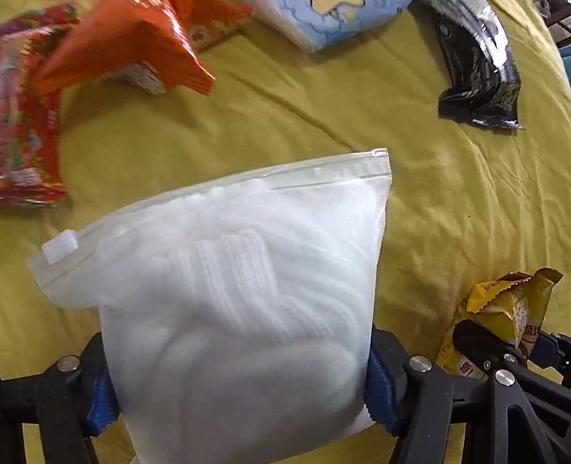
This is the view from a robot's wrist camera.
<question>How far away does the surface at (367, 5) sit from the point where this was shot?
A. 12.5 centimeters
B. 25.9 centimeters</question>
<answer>A</answer>
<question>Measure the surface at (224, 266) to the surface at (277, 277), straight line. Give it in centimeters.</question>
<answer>1.3 centimeters.</answer>
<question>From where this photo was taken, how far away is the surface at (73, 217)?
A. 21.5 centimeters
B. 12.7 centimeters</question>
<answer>B</answer>
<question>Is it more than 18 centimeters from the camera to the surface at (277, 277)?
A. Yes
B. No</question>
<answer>B</answer>
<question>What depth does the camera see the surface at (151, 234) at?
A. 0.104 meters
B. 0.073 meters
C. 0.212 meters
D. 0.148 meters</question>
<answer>B</answer>
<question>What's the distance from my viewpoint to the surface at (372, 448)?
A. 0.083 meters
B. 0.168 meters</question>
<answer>B</answer>
